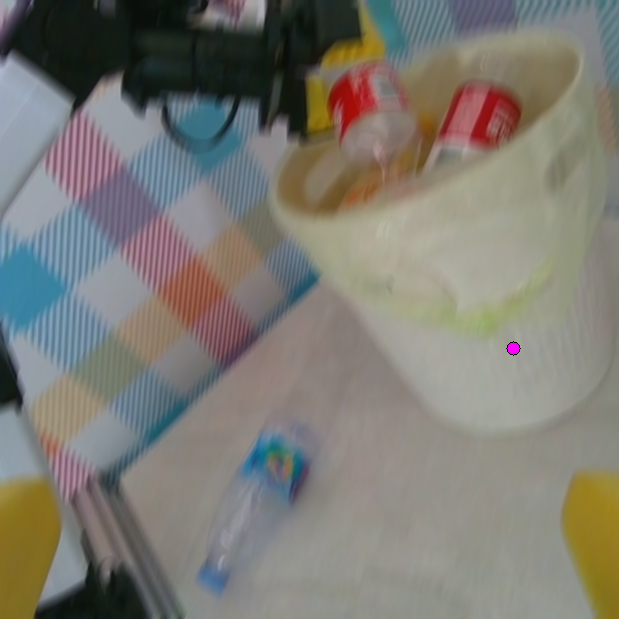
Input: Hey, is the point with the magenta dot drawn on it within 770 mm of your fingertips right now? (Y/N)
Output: Y
